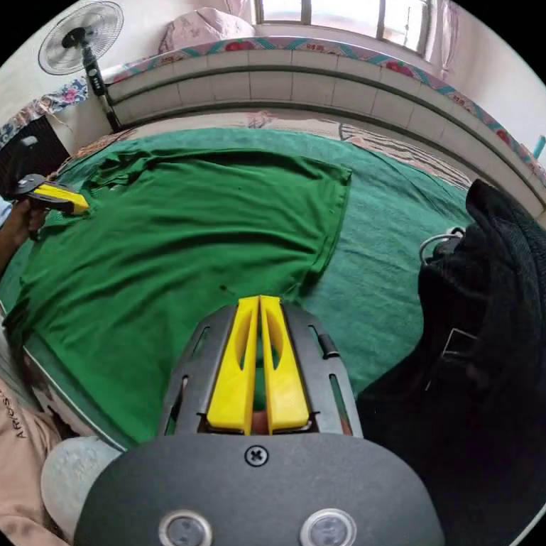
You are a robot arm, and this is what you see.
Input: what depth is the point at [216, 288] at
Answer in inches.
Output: 12.2
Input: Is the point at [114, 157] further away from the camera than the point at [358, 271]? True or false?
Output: true
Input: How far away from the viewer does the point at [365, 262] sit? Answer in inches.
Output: 13.8
